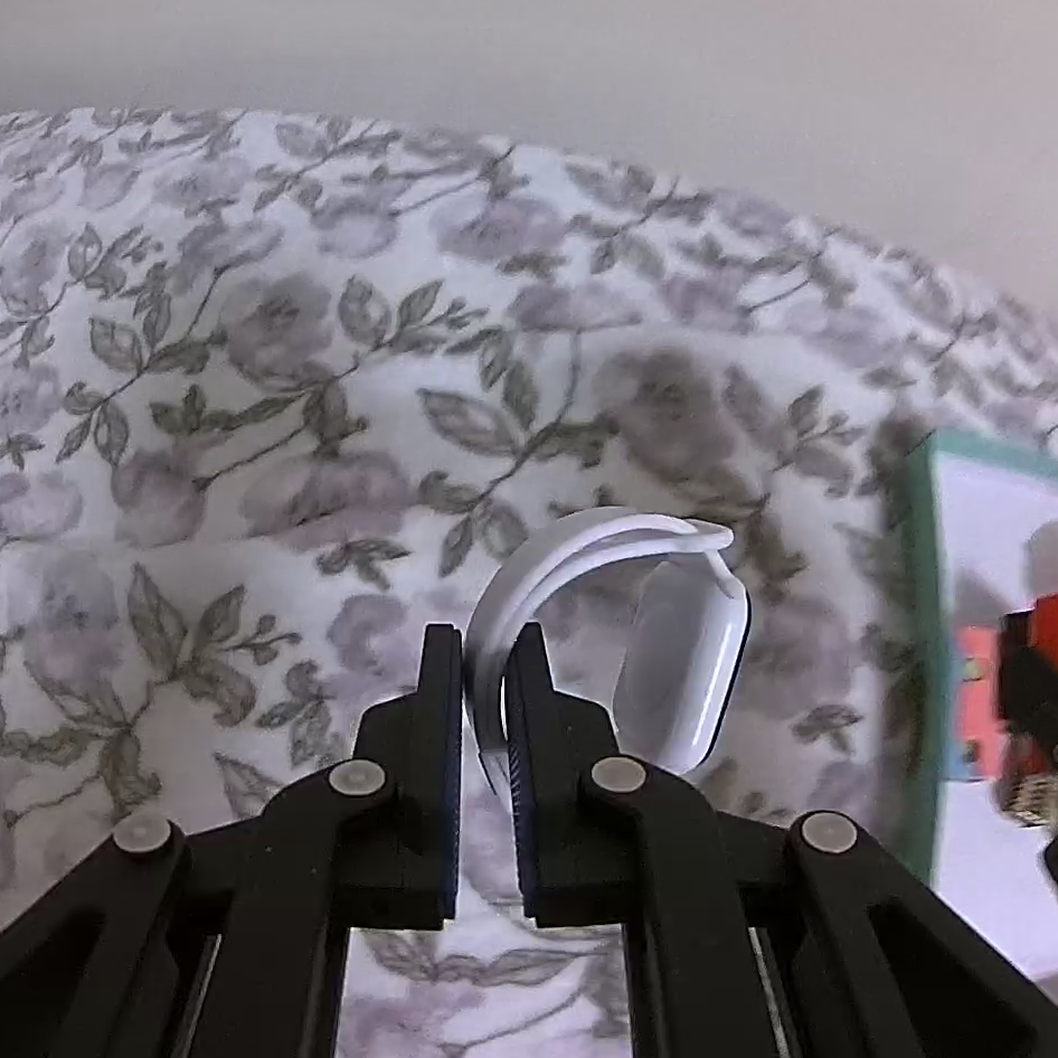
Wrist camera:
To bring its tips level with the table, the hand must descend 14.4 centimetres.
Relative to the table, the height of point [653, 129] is 4.0 centimetres.
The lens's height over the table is 27.6 centimetres.
